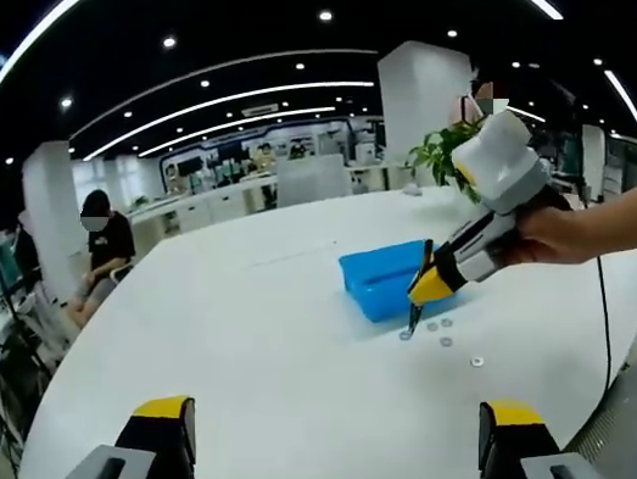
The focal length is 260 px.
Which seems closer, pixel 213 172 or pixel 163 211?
pixel 163 211

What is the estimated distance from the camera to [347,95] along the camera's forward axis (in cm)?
477.6

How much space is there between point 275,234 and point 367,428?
0.65 m

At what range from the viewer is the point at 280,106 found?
189.47 inches

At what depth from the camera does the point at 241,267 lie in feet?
1.92

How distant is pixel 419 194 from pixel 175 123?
5.42 meters

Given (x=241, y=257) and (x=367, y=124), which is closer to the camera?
(x=241, y=257)

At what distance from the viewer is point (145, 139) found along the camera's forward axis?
448.4 cm

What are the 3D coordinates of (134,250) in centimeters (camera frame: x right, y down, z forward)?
(-137.6, 2.7, 156.7)

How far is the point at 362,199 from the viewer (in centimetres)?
110.1

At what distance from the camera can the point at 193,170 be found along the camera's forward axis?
185.81 inches

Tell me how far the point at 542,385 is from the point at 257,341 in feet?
1.21

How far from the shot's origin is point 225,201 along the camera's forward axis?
2.59 m

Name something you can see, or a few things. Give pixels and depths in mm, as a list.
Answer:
- container [389,278]: 432 mm

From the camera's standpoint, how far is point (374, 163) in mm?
3307

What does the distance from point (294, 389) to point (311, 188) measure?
1.51 m

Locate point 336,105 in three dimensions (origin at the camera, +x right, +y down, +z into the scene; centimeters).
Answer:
(32.7, -284.2, 489.8)

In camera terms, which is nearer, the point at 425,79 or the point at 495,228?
the point at 495,228
